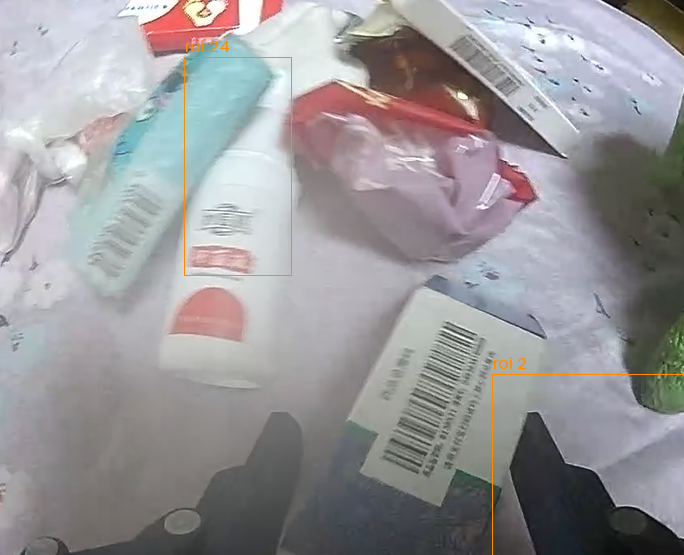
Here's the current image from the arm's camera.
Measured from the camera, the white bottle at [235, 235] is 12.3 centimeters away.
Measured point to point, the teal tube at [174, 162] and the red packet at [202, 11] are 16.6 centimeters apart.
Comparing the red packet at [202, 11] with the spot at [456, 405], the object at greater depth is the red packet at [202, 11].
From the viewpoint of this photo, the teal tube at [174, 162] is 12.0 centimeters away.
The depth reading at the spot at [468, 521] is 8.6 centimeters.
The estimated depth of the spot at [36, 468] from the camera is 11.6 centimeters.
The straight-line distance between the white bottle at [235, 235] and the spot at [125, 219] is 3.0 centimeters.
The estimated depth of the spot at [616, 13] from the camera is 34.0 centimeters.
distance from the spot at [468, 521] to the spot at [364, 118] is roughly 10.2 centimeters
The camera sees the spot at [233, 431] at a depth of 12.9 centimeters.
